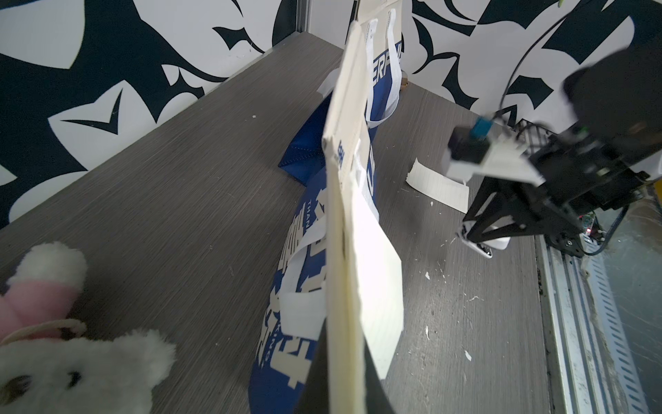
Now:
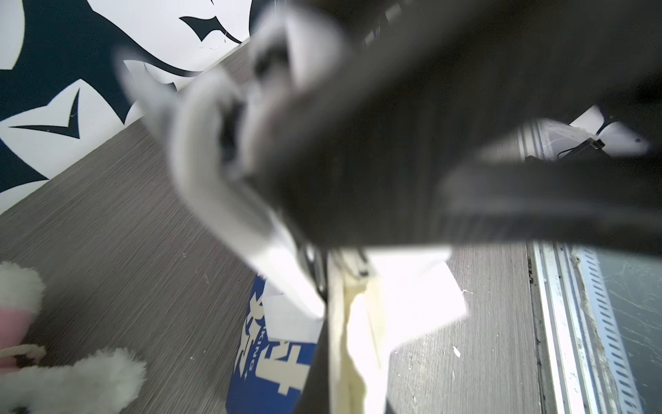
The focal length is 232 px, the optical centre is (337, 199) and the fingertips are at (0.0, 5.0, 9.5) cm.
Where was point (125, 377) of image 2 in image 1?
[158, 356]
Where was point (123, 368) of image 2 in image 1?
[156, 348]
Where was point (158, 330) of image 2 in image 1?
[187, 315]
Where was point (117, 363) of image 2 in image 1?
[150, 343]
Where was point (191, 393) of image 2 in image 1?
[216, 377]
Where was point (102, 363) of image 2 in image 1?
[138, 341]
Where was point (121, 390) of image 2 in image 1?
[154, 368]
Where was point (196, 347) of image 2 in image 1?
[220, 335]
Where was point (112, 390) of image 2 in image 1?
[146, 367]
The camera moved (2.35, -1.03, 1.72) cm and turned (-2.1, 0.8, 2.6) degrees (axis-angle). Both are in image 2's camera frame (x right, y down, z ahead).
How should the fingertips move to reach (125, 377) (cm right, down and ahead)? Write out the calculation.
Same point in image 1: (158, 356)
Lens distortion: small
With the camera's turn undone = (158, 356) rotated by (2.1, -0.8, -2.6) degrees = (164, 353)
Parallax in x = 164 - 125 = 39 px
Pixels from centre = 164 - 337 = -173 px
Depth = (focal length × move right - pixels from centre × move ahead) / parallax = (232 × 2.35 - (-173) × 1.72) / 39 = (545.2 - (-297.56)) / 39 = 842.76 / 39 = 21.6 cm
Right of the camera ≈ -19.8 cm
Down from the camera ≈ 15.6 cm
Offset = (right, down, depth) - fingertips = (-19.8, 15.6, 21.6) - (0.0, 5.0, 9.5) = (-19.8, 10.6, 12.1) cm
Between the fingers? no
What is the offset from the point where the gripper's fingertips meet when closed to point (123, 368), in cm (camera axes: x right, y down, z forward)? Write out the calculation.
Same point in image 1: (156, 348)
Lens distortion: small
With the camera's turn undone = (156, 348) rotated by (2.1, -0.8, -2.6) degrees = (162, 346)
Parallax in x = 162 - 123 = 39 px
Pixels from centre = 162 - 337 = -175 px
Depth = (focal length × move right - pixels from centre × move ahead) / parallax = (232 × 2.35 - (-175) × 1.72) / 39 = (545.2 - (-301)) / 39 = 846.2 / 39 = 21.7 cm
Right of the camera ≈ -20.1 cm
Down from the camera ≈ 14.9 cm
Offset = (right, down, depth) - fingertips = (-20.1, 14.9, 21.7) - (0.0, 5.0, 9.5) = (-20.1, 9.9, 12.2) cm
Between the fingers? no
